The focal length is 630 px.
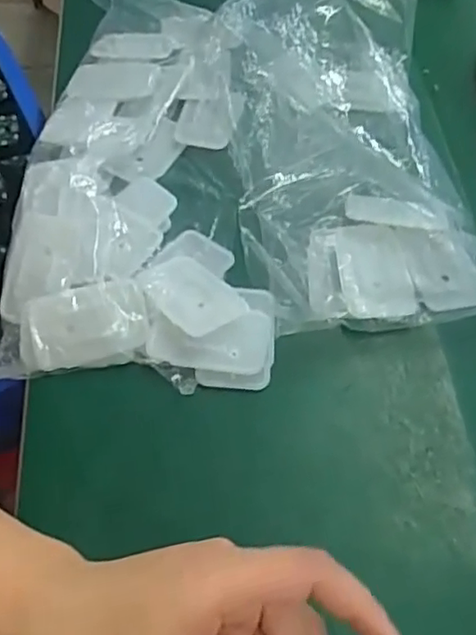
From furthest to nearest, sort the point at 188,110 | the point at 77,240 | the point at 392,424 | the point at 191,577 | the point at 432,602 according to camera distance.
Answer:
1. the point at 188,110
2. the point at 77,240
3. the point at 392,424
4. the point at 432,602
5. the point at 191,577

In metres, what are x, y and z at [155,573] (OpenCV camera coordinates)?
(-0.031, 0.095, 0.238)

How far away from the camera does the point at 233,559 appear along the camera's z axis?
0.772 ft

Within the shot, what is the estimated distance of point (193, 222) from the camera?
16.92 inches

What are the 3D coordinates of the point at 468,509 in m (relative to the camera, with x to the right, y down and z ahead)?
(0.122, 0.101, 0.329)

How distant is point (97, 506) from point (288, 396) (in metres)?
0.121

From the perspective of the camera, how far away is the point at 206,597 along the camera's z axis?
22.7 cm

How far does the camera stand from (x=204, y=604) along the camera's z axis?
226 mm

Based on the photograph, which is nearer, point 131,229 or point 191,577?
point 191,577

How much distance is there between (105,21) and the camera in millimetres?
511

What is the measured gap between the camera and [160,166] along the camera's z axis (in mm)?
450

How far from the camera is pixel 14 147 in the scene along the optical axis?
0.633 meters

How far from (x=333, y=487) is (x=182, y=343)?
0.117 metres

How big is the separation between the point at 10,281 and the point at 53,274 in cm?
3.2

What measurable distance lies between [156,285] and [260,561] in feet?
0.612

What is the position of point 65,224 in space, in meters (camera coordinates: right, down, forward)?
(-0.107, -0.057, 0.396)

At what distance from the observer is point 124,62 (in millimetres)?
495

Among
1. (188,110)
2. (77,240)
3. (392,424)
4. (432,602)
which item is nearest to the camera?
(432,602)

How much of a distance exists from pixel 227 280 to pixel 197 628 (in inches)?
8.71

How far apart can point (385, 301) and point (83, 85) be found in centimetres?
29.3

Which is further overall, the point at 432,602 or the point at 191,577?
the point at 432,602

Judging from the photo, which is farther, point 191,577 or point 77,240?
point 77,240

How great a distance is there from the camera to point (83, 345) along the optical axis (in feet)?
1.227
